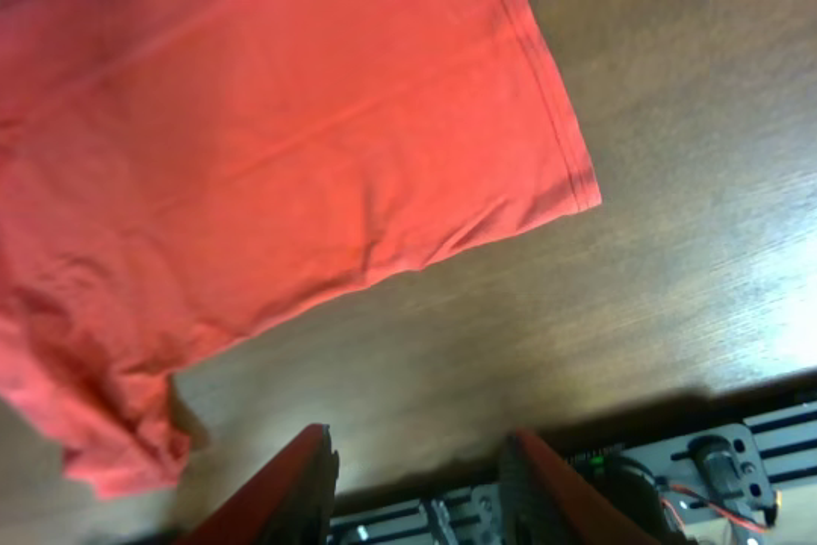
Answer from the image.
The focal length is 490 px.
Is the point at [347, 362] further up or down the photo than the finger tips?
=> up
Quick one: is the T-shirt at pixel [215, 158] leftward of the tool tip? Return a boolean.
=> true
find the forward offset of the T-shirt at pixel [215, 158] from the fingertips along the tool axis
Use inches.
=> 12.4 in
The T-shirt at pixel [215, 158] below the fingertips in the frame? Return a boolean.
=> false
